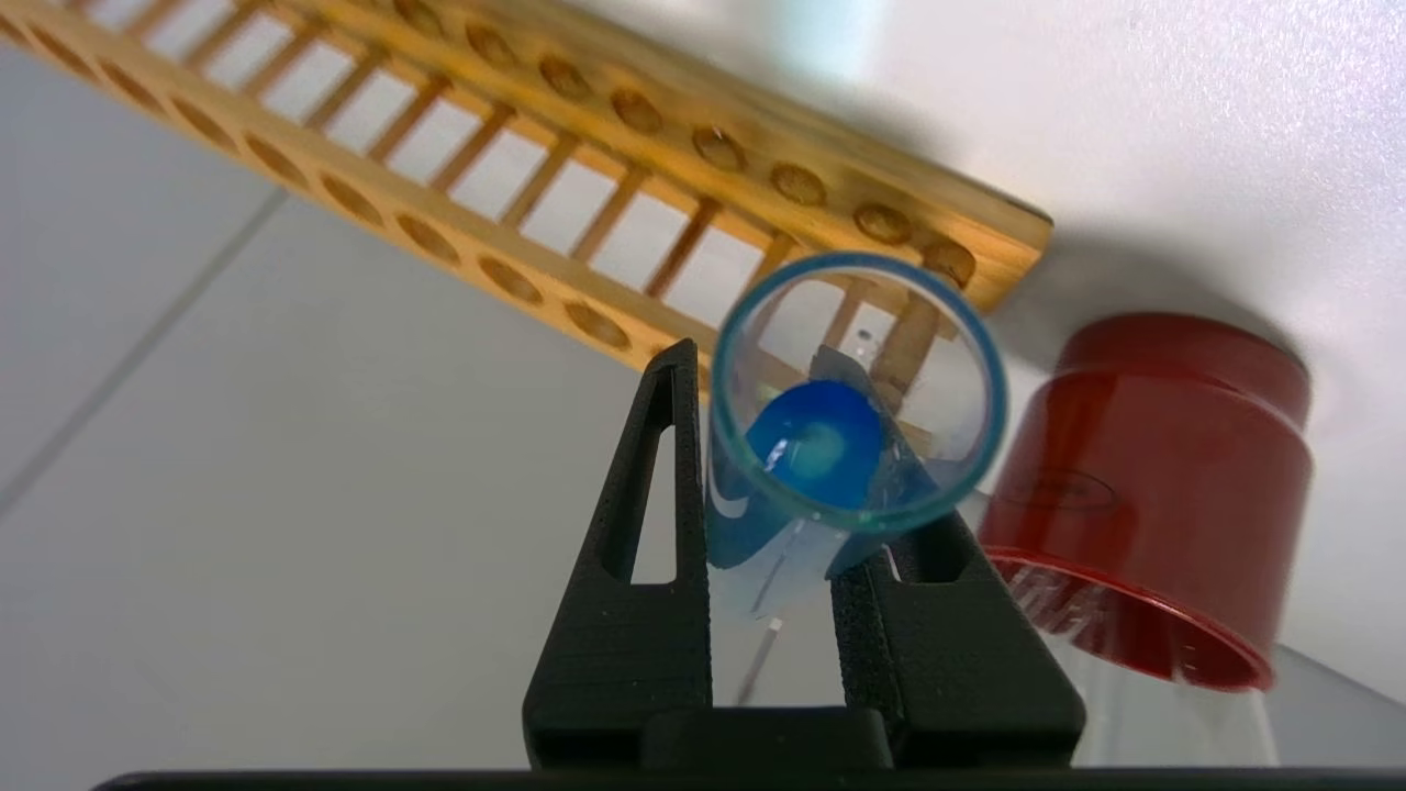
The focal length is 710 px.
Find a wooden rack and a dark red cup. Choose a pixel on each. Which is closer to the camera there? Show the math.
Wooden rack: at (778, 179), depth ~ 23.1 cm
Dark red cup: at (1145, 509), depth ~ 18.5 cm
Depths: 18.5 < 23.1
Closer to the camera: dark red cup
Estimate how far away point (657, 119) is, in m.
0.236
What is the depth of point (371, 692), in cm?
36.2
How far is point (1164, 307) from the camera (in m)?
0.213
